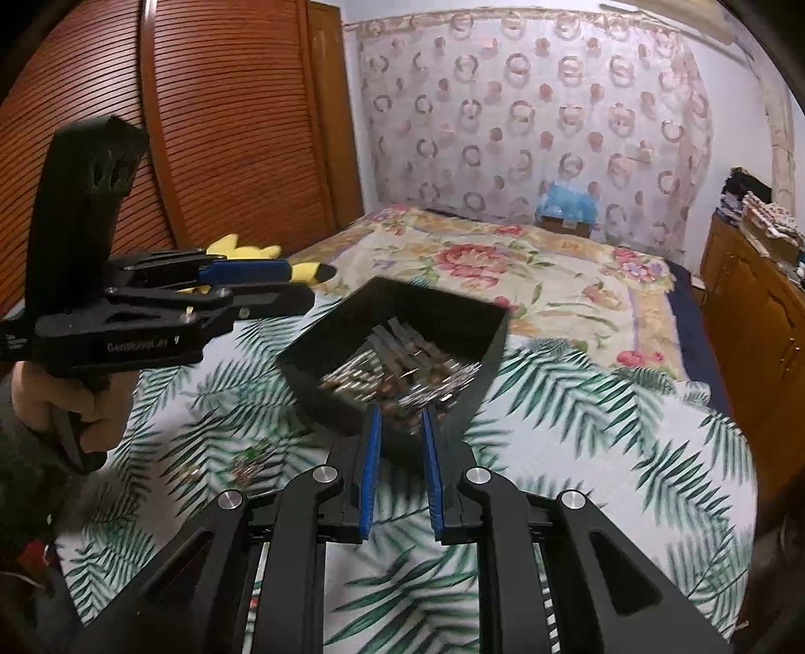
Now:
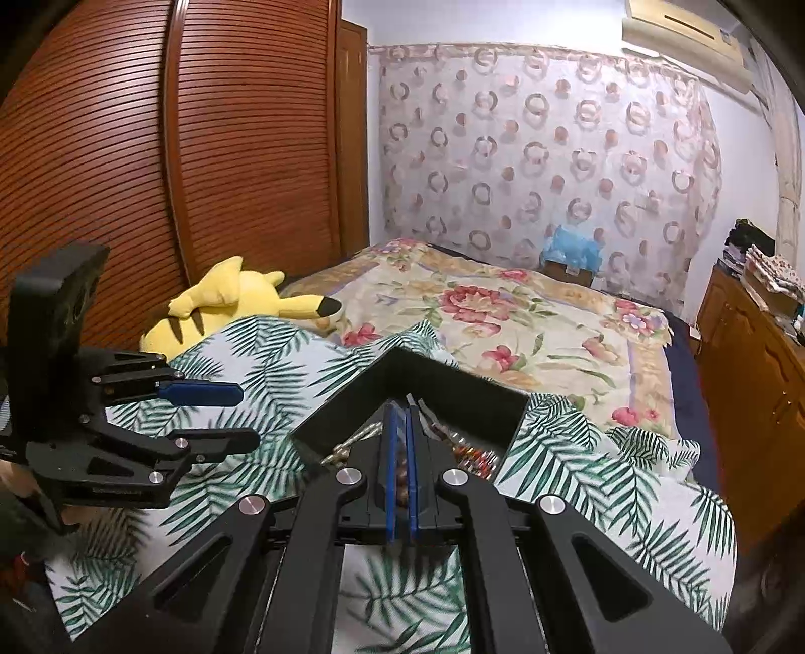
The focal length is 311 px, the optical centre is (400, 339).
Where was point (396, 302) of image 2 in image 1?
[393, 264]
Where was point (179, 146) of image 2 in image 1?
[164, 140]
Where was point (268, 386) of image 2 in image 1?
[263, 335]
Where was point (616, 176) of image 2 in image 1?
[605, 130]
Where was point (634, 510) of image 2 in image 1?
[638, 428]
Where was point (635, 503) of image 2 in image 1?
[638, 421]
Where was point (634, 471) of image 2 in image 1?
[634, 388]
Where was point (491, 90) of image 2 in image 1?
[471, 54]
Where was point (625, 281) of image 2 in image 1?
[624, 233]
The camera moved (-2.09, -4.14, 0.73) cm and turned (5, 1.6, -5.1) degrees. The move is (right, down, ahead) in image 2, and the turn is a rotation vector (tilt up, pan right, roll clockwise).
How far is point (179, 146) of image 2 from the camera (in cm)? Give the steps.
In image 1: (164, 140)
Lens distortion: too large to triangulate
Depth by eye ≈ 60.0 cm
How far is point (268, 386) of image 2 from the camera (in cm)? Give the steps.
In image 1: (263, 335)
Lens distortion: too large to triangulate
Depth by eye ≈ 31.7 cm
